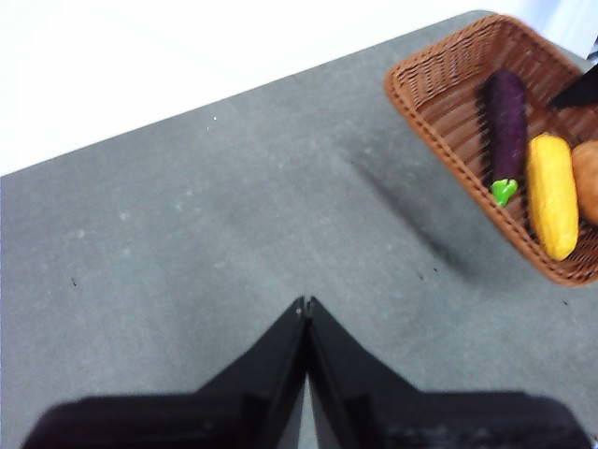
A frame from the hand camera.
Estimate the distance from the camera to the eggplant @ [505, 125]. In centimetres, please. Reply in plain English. In camera coordinates, the eggplant @ [505, 125] has a depth of 50.6 cm.
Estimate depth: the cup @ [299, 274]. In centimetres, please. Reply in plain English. I don't see the cup anywhere in the frame.
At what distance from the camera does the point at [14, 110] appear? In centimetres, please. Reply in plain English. Measured from the camera, the point at [14, 110] is 65.1 cm away.
